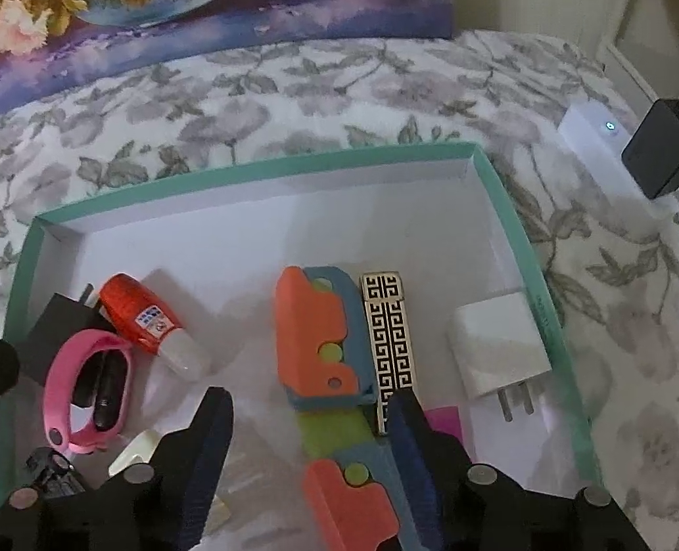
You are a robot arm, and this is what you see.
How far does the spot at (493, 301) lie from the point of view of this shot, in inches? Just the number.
7.2

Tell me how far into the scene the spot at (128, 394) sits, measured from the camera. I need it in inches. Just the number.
7.2

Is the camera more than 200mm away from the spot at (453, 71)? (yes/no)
Yes.

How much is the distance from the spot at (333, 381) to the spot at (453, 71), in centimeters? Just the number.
29.6

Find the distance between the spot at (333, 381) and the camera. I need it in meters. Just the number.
0.159

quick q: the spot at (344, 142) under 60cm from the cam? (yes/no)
Yes.

